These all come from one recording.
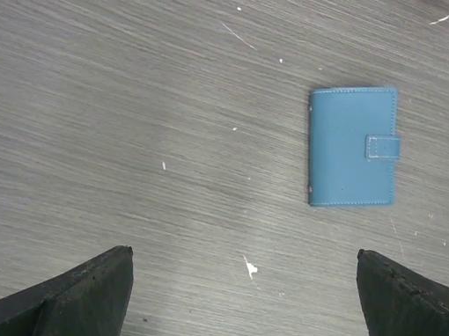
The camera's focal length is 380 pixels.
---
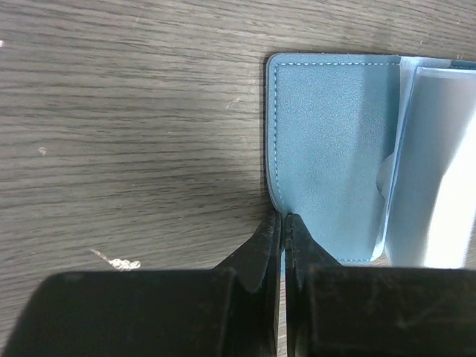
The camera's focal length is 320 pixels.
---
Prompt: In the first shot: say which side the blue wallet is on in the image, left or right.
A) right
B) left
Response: A)

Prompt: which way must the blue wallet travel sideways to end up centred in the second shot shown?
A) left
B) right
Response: A)

